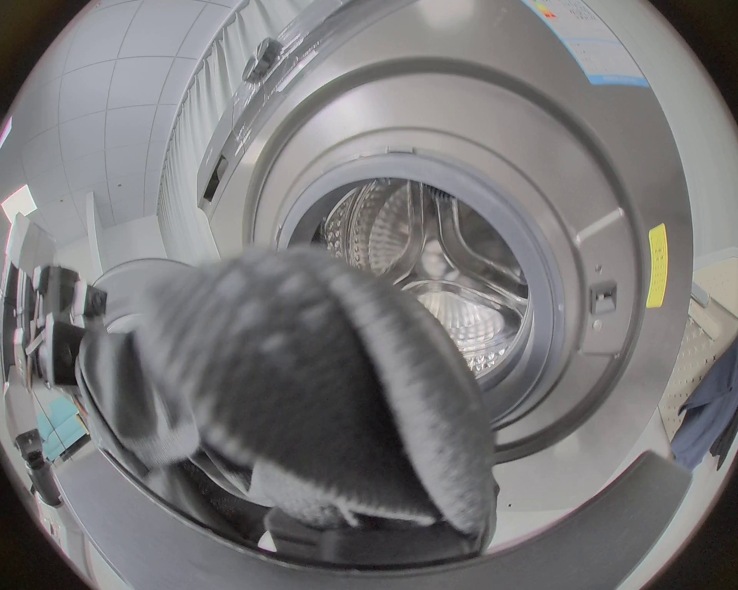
What's the depth of point <413, 238> in this frame?
A: 0.430m
B: 0.145m
C: 0.250m
A
Find the distance between point <374, 245> and the camera.
A: 0.127m
B: 0.508m
C: 0.254m
D: 1.018m
B
How far are point <395, 150> and point <411, 191> from each other?
A: 1.098m
B: 0.722m
C: 0.475m
D: 0.312m
D
how far between point <525, 424> and point <540, 240>
A: 0.374m
B: 0.775m
C: 1.603m
D: 0.181m
D
depth from camera for point <395, 150>
A: 0.185m
B: 0.085m
C: 0.125m
C
is point <543, 279> further away than 0.18m from cam
A: No
B: Yes
A
Length of the straight line joining point <543, 279> and point <413, 238>?
A: 0.163m
B: 0.344m
B
As seen in the photo, which lies farther from the camera: point <525, 424> or point <411, 191>?
A: point <525, 424>
B: point <411, 191>
B
